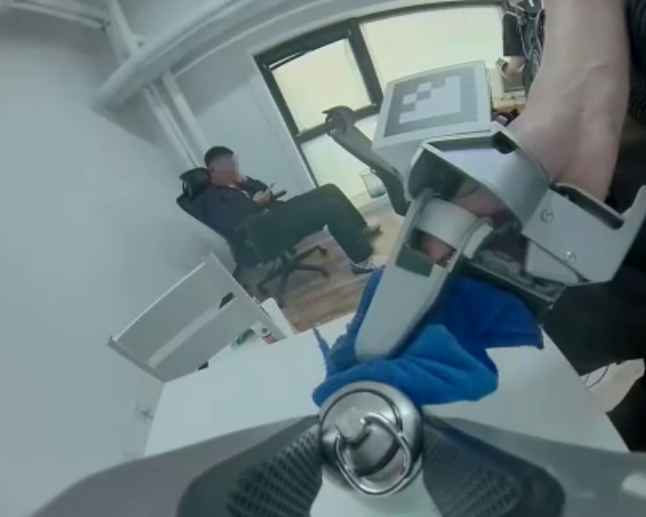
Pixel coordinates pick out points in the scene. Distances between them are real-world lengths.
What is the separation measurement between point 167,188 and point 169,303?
6.520ft

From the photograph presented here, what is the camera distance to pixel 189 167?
2.131 metres

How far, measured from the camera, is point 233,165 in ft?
5.630

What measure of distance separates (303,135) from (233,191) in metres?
1.110

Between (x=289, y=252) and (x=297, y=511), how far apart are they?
1955 millimetres

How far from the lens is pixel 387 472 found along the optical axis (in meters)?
0.071

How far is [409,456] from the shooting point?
72 mm

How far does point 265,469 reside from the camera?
51 millimetres

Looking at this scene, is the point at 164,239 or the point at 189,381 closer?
the point at 189,381

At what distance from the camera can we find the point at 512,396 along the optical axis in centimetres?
15.9

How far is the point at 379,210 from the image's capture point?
2.368 meters

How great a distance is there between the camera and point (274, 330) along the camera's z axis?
0.721 metres

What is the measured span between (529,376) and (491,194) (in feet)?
0.642

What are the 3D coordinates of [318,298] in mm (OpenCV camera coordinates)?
(-38, 283, 1719)

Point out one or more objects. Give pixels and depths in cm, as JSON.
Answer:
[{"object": "blue cloth", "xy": [456, 352], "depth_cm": 11.3}]

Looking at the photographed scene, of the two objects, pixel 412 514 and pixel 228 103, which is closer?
pixel 412 514

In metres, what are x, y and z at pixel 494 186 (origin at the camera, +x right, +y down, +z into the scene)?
(0.081, -0.038, 0.100)

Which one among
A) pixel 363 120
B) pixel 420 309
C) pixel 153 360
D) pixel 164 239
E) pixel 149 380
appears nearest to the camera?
pixel 420 309
